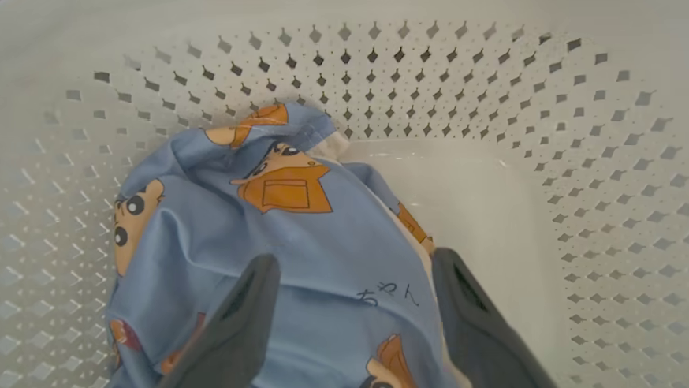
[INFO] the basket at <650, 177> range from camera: 6.3 inches
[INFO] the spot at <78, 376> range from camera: 6.4 inches
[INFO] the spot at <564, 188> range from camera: 8.4 inches
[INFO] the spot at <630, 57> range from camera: 5.8 inches
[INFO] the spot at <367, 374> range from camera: 5.7 inches
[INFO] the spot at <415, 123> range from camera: 9.1 inches
